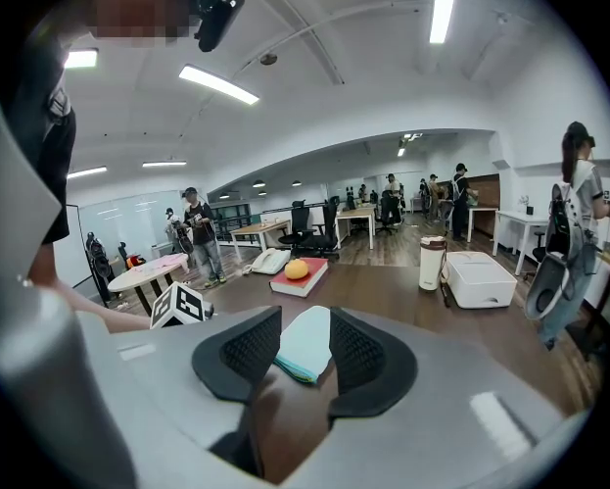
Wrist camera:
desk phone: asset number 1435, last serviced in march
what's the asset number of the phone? it's 1435
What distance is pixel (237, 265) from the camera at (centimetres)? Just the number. 315
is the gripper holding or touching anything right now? there's a pale blue-green folded cloth between its jaws, but it's hard to tell if they're actually gripping it.
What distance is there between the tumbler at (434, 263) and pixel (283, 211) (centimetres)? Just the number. 315
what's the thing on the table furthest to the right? it's a white box with a lid.
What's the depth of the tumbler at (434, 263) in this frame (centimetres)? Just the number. 38
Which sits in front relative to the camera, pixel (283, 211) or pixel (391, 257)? pixel (391, 257)
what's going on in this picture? a gripper reaches over a dark table with a few items on it, in a big white room with desks, office chairs and several people standing around.
